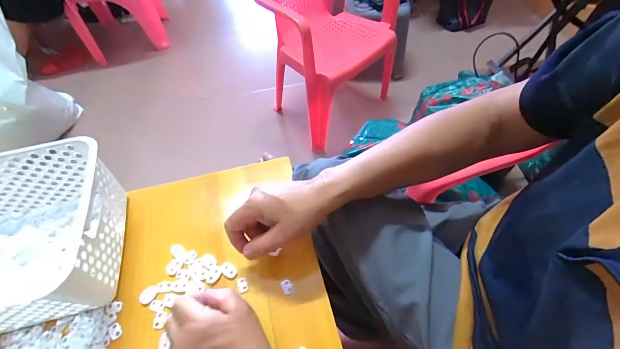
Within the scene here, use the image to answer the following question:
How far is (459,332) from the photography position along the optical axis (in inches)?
13.28

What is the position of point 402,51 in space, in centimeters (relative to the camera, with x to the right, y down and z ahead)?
(39.9, -52.7, 125.1)

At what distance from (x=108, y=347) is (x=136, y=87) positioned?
139.2cm

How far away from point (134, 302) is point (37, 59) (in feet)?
5.39

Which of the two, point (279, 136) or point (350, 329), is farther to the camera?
point (279, 136)

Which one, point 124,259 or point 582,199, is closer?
point 582,199

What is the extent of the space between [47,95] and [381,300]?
56.35 inches

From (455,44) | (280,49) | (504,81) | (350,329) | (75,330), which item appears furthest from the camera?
(455,44)

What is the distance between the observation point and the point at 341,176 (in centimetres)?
33.6

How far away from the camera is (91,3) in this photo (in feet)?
5.06

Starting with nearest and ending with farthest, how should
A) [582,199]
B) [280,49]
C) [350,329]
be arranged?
[582,199] < [350,329] < [280,49]

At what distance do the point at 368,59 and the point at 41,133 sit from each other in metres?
1.24

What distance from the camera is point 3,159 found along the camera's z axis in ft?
1.23

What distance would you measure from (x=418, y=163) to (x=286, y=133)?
98.1 centimetres

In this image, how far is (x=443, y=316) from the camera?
353 millimetres

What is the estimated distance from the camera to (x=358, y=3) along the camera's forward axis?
3.807 ft

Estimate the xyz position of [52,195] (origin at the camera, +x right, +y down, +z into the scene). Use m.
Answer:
(-0.385, 0.031, 0.436)

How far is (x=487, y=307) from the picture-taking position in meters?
0.34

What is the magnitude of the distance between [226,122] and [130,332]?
96.3 centimetres

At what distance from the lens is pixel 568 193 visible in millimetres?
258

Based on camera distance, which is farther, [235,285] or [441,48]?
[441,48]

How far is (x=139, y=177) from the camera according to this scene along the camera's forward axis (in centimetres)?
126.6

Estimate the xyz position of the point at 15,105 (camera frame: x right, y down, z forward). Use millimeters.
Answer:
(-1034, -241, 1022)
